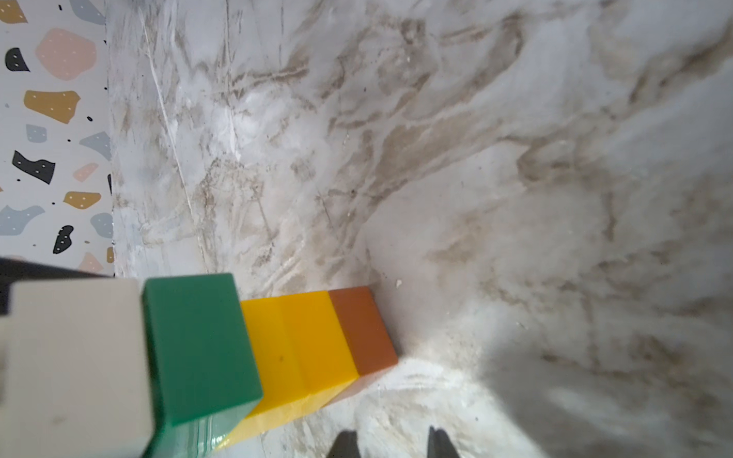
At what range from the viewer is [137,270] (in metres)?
0.430

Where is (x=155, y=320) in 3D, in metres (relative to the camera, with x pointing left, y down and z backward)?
(0.045, 0.019, -0.077)

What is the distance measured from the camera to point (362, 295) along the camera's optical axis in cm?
13.5

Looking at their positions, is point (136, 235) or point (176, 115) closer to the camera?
point (176, 115)

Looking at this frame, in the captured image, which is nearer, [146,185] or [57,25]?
[146,185]

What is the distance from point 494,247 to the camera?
3.94 inches

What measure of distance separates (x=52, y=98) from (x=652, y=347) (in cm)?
66.9

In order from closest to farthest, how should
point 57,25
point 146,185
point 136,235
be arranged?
point 146,185 → point 136,235 → point 57,25

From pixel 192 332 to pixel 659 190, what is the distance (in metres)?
0.107

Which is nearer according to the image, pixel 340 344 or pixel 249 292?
pixel 340 344

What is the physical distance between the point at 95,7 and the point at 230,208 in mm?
463

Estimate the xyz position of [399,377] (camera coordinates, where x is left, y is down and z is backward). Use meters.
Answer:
(-0.013, 0.054, -0.130)

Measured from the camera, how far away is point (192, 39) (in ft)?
0.850

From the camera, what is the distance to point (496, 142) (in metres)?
0.099

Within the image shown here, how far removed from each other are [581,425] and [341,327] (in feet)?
0.251

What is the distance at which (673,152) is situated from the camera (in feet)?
0.229

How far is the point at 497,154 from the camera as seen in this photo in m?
0.098

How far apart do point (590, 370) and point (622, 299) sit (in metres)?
0.019

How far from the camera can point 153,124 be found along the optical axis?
342mm

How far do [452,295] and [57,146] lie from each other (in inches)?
24.51

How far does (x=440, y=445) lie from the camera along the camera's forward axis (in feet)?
0.264

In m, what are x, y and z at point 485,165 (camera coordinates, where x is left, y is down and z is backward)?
(-0.035, -0.017, -0.101)

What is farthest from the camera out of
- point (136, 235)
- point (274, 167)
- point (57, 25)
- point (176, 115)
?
point (57, 25)
